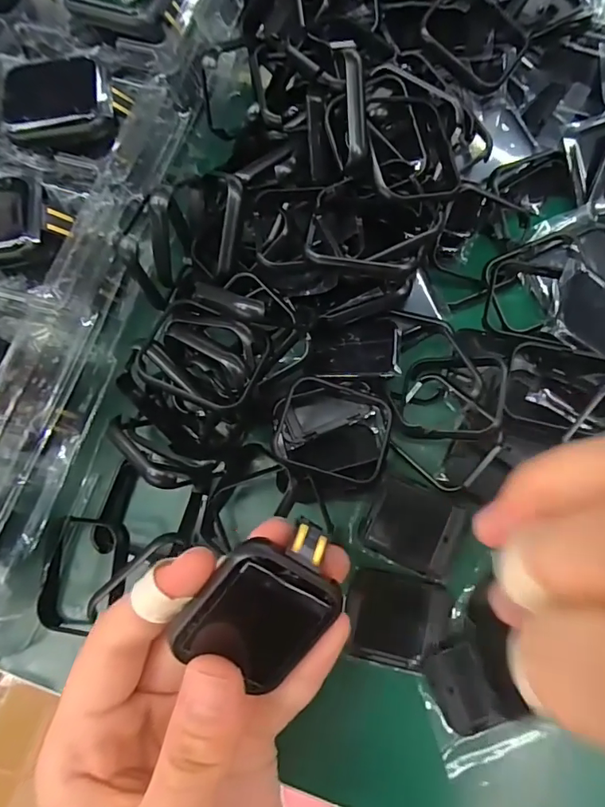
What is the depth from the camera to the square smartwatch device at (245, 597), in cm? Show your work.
Opposite edges: (305, 520), (186, 663)
Physical span parallel to the image plane: about 5.4 cm
Apparent span = sqrt((305 - 186)^2 + (663 - 520)^2) = 186 px
Focal length: about 490 px
Depth = focal length * physical span / apparent span = 490 * 5.4 / 186 = 14.2 cm
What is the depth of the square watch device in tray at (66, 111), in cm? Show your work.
Opposite edges: (1, 106), (113, 106)
Physical span parallel to the image plane: about 4.5 cm
Apparent span = 113 - 1 = 112 px
Depth = focal length * physical span / apparent span = 490 * 4.5 / 112 = 19.7 cm
